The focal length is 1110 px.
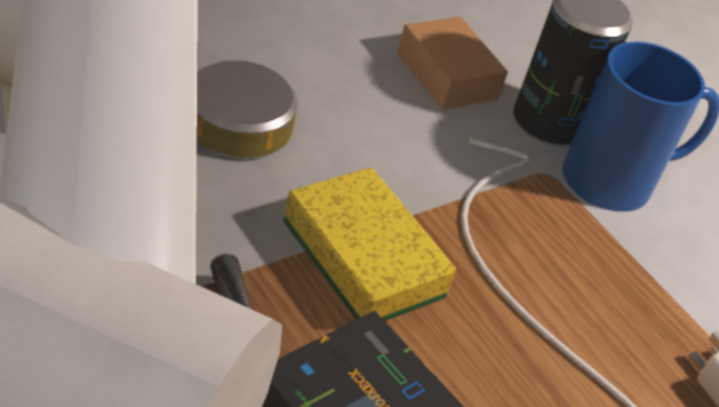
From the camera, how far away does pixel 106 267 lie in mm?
320

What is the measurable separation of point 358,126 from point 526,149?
14.3 centimetres

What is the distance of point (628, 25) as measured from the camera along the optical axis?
87.3 centimetres

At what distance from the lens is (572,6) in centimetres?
87.5

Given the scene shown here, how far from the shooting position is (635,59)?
88.3 cm

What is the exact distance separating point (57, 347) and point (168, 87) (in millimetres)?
110

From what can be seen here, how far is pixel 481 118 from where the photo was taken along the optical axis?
3.119 feet

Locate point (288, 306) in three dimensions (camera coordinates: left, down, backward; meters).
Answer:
(0.048, 0.070, -0.760)

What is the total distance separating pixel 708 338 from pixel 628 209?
13.3 centimetres

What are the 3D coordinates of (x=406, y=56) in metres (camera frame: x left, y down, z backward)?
(-0.041, -0.129, -0.981)

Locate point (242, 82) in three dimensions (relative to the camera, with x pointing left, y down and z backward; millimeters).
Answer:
(90, -93, -868)

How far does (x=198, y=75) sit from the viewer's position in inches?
34.02

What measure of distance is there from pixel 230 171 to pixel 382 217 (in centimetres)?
12.9

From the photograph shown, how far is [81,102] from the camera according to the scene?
35.7 cm

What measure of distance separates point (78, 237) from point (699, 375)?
1.828 ft

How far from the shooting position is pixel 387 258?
0.77 m

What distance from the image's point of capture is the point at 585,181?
2.922 feet

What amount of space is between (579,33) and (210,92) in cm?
28.8
